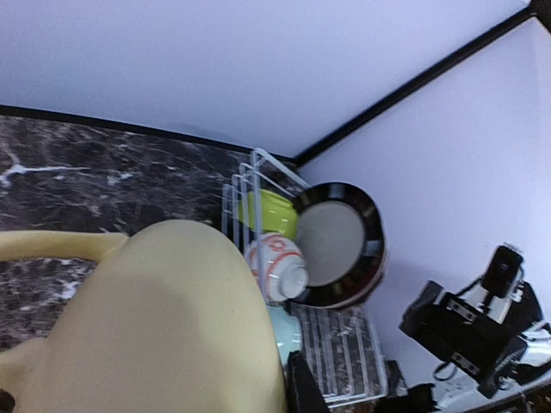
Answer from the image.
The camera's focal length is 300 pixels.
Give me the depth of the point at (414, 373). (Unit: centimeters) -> 74.9 cm
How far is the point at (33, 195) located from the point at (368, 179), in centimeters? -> 82.8 cm
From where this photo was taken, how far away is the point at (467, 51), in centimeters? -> 64.4 cm
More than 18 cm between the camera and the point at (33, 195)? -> Yes
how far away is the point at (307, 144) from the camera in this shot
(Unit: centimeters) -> 90.9 cm
